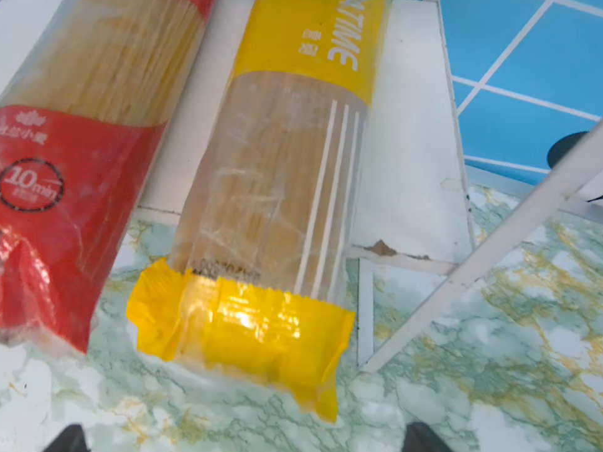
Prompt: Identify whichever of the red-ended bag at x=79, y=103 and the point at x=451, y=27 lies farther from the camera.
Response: the point at x=451, y=27

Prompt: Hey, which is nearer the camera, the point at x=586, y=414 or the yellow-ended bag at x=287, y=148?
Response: the yellow-ended bag at x=287, y=148

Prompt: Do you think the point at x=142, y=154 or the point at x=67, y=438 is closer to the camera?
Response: the point at x=67, y=438

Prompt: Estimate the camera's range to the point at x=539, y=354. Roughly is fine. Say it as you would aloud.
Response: thirty-six centimetres

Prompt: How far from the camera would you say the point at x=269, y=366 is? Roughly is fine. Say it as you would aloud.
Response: thirteen centimetres

